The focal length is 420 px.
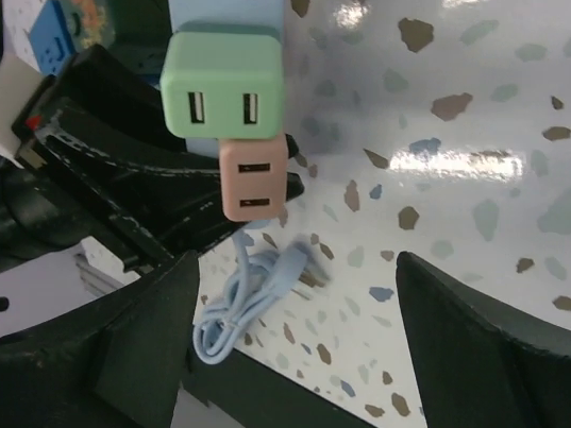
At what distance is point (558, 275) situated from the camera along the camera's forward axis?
0.19m

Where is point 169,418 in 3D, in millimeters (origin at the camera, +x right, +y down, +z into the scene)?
(-32, 57, 116)

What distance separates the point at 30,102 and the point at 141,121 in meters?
0.05

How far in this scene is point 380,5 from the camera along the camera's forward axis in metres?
0.20

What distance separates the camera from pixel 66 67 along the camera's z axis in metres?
0.20

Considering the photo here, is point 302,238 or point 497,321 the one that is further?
point 302,238

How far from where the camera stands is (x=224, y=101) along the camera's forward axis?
0.458ft

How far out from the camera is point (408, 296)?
0.424 feet

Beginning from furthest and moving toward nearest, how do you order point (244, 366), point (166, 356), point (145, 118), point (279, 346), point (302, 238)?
1. point (244, 366)
2. point (279, 346)
3. point (302, 238)
4. point (145, 118)
5. point (166, 356)

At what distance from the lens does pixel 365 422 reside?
1.085 ft

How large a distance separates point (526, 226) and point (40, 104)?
22.6cm

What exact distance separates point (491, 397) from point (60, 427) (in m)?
0.07

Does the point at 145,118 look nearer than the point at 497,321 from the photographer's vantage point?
No

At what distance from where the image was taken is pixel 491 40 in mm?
173

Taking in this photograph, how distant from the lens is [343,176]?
0.851 feet

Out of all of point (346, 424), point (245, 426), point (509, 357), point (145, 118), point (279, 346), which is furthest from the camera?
point (245, 426)

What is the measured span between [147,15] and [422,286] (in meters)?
0.21

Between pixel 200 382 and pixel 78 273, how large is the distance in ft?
1.33

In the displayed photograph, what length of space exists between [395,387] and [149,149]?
0.23 m

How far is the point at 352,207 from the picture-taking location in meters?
0.26

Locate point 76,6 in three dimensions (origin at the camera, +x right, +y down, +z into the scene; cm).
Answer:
(-12.2, -12.1, 24.5)

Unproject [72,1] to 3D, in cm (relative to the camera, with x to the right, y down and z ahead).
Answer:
(-12.4, -12.5, 24.5)

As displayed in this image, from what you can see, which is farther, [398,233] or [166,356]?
[398,233]
